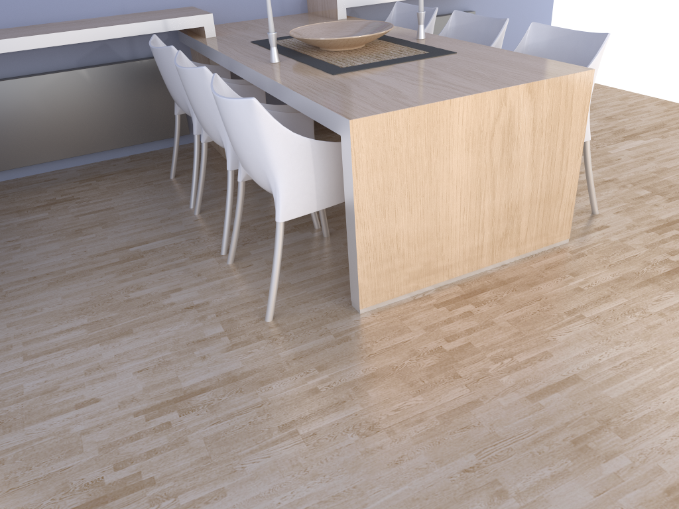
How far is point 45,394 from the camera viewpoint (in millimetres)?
1859

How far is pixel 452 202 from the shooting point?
2101 millimetres

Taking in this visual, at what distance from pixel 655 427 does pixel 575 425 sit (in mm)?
209

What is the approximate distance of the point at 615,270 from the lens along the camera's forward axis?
2281 millimetres

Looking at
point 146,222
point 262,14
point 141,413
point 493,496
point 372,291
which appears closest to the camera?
point 493,496

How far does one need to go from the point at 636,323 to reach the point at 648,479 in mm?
674

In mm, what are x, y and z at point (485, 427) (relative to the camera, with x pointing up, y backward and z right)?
(-479, -1629, 405)

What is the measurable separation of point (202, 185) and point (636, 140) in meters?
2.53

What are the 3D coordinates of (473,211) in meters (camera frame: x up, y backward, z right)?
(0.16, -2.17, 0.49)

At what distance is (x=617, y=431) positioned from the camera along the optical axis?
159cm

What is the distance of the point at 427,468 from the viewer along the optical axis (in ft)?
4.99

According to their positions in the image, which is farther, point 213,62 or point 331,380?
point 213,62

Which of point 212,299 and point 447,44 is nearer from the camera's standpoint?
point 212,299

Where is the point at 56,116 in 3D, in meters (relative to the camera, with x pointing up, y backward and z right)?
(0.81, -3.46, -1.67)

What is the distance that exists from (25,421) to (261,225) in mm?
1360

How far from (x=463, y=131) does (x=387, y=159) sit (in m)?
0.30

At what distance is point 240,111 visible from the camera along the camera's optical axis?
1855mm

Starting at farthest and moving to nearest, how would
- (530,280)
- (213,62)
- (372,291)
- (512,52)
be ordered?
1. (213,62)
2. (512,52)
3. (530,280)
4. (372,291)

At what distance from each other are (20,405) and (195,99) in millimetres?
1312

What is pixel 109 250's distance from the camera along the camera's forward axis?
8.80ft

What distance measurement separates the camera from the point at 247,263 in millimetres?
2502

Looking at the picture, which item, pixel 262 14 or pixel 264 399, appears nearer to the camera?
pixel 264 399

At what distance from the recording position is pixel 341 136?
186 centimetres
